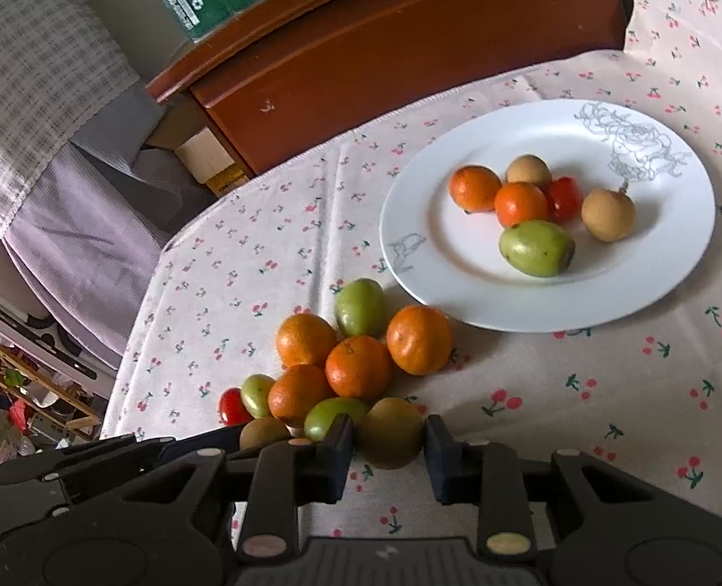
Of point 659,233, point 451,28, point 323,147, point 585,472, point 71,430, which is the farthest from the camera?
point 71,430

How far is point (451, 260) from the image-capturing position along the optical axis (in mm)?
225

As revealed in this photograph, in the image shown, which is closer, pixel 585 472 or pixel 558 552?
pixel 558 552

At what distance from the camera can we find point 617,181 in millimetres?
208

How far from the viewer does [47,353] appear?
2.217 ft

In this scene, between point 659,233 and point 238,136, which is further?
point 238,136

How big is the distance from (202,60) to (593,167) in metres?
0.344

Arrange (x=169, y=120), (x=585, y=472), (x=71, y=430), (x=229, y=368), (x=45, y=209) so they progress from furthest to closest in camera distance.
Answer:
(x=71, y=430) → (x=169, y=120) → (x=45, y=209) → (x=229, y=368) → (x=585, y=472)

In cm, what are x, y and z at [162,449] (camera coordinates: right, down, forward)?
(-9.8, 7.4, 17.5)

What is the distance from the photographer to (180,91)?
0.357 metres

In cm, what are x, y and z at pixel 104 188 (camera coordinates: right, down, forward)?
(-37.5, -15.9, 51.0)

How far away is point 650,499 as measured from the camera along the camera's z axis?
56 mm

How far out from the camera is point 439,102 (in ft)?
1.191

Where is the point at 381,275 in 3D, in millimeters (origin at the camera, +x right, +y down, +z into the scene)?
(13, -11, 258)

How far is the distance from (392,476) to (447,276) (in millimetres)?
106

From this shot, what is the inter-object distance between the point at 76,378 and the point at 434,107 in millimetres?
855

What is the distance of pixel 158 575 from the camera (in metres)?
0.043

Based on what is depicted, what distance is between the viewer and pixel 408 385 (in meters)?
0.198

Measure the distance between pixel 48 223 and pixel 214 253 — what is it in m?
0.364

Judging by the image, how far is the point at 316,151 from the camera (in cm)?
41.3

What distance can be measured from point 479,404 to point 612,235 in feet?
0.349

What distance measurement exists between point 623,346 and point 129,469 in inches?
9.18

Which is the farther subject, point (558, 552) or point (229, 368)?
point (229, 368)
